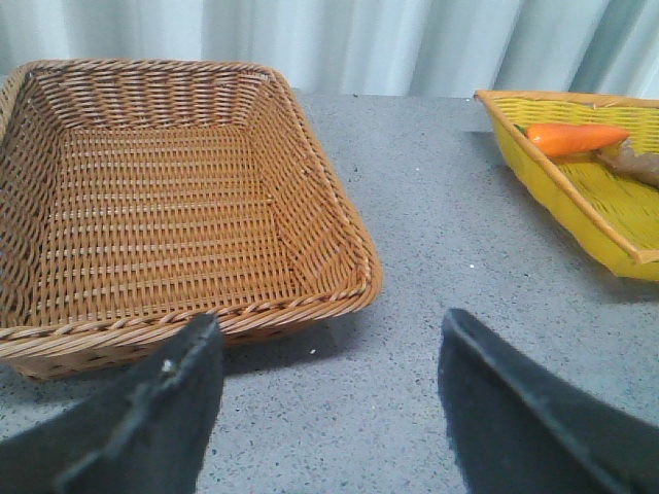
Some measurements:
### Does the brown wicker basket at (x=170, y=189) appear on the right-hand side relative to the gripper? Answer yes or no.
No

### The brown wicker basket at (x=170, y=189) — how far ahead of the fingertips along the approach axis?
0.308 m

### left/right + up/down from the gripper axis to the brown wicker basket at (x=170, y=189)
0.127 m left; 0.047 m down

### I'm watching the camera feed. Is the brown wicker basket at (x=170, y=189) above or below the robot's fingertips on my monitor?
Above

